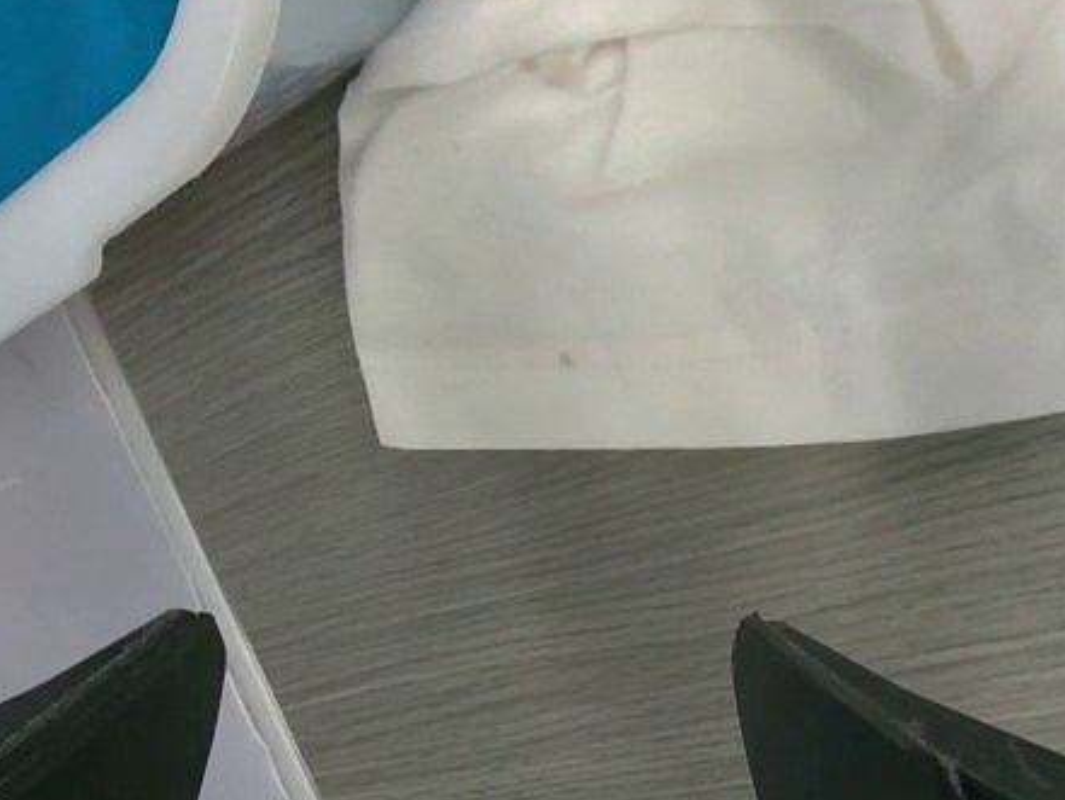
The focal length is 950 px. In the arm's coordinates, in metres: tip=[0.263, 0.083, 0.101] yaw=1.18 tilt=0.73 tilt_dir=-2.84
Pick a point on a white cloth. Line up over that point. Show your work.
White cloth: at (684, 184)
Going straight down, the gripper lands at: (667, 483)
Error right in the image ≈ 0.002 m
Error up in the image ≈ 0.067 m
Image right, in the arm's axes = (cos(yaw), sin(yaw)) = (cos(1.18), sin(1.18)) = (0.381, 0.925)
Image up, in the arm's axes = (-sin(yaw), cos(yaw)) = (-0.925, 0.381)
Move = error right · image right + error up · image up = 0.002 · (0.381, 0.925) + 0.067 · (-0.925, 0.381) = (-0.061, 0.027) m
New position = tip + move = (0.263, 0.083) + (-0.061, 0.027) = (0.202, 0.110) m
Length of the move = √((-0.061)² + 0.027²) = 0.067 m
Lined up to begin with (within 0.02 m)? 0.067 ≥ 0.02, so no
